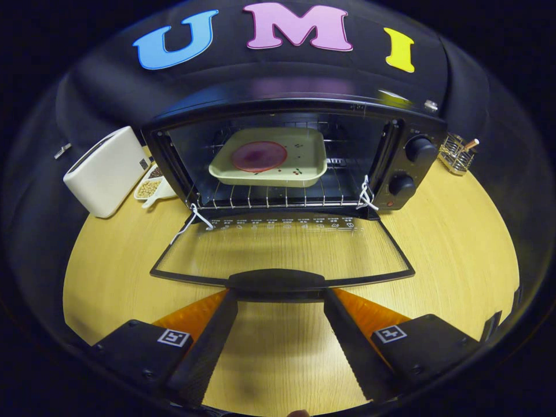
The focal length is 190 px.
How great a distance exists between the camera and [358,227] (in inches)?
10.52

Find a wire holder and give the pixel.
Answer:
(456,153)

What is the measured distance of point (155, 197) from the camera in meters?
0.315

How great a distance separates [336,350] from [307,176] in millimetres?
245

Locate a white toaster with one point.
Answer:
[104,172]

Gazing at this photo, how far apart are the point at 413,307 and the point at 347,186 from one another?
220mm

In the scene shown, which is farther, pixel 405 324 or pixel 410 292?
pixel 410 292

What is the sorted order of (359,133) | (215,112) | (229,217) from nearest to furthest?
(215,112)
(359,133)
(229,217)

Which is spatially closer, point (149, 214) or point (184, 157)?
point (184, 157)

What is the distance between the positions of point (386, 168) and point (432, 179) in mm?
277

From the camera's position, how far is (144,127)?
0.480ft

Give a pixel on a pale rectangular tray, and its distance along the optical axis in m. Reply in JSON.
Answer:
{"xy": [307, 159], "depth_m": 0.253}

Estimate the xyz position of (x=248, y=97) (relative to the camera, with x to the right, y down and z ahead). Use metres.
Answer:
(-0.027, -0.115, 0.142)

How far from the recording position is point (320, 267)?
0.229 meters

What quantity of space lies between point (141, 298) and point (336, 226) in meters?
0.325

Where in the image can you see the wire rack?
(278, 197)

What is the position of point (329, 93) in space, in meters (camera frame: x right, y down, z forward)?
(0.048, -0.124, 0.141)

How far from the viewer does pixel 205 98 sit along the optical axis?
16.6 cm

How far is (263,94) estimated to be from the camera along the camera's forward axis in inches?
5.80

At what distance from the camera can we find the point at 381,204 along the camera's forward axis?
0.247 m

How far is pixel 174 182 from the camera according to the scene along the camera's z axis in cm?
21.5

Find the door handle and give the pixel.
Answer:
(277, 282)

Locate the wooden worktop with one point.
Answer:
(452,243)
